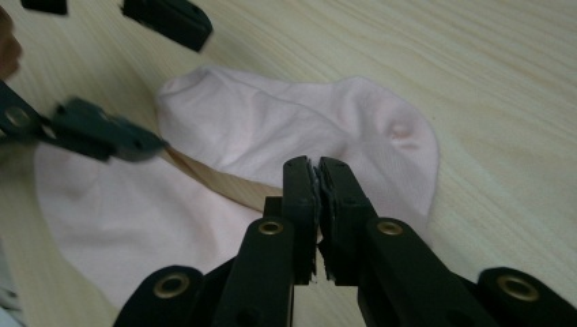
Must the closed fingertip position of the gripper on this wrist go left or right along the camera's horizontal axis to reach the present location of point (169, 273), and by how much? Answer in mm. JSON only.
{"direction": "left", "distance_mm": 30}

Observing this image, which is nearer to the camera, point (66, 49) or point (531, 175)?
point (531, 175)

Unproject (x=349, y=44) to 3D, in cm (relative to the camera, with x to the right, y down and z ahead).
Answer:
(3.9, -7.5, 18.6)

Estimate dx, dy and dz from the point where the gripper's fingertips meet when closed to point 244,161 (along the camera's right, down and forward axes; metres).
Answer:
(-0.030, -0.007, 0.030)

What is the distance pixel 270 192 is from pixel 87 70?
0.608 feet

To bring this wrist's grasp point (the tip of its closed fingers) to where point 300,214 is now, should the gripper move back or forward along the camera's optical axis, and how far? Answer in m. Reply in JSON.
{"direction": "back", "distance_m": 0.039}

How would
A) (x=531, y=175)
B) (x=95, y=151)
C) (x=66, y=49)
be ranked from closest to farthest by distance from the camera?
1. (x=95, y=151)
2. (x=531, y=175)
3. (x=66, y=49)

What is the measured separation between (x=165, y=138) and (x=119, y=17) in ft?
0.450

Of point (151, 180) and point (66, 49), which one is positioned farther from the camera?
point (66, 49)

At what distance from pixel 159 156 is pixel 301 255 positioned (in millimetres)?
135

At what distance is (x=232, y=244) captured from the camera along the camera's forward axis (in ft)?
0.469

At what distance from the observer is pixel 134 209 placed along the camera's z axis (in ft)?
0.533

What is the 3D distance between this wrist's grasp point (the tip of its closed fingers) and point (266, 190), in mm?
49

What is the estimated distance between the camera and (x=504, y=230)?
133 millimetres

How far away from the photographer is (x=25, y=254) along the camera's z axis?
0.179 metres

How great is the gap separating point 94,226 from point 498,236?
0.208 m

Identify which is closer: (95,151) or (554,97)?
(95,151)

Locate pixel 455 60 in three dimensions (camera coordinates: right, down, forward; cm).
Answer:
(9.5, -5.9, 16.8)

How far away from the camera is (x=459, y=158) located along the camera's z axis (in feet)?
0.486

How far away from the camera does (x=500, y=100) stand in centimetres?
15.5

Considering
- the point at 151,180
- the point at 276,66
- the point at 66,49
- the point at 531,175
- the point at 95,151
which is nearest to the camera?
the point at 95,151

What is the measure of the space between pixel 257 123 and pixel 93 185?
0.363ft

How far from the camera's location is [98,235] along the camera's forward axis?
16.5 cm

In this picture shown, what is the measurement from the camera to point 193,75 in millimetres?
190

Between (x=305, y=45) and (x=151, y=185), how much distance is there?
128mm

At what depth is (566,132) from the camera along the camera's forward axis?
142 mm

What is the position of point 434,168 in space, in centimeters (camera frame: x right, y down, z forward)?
(7.2, 0.3, 14.6)
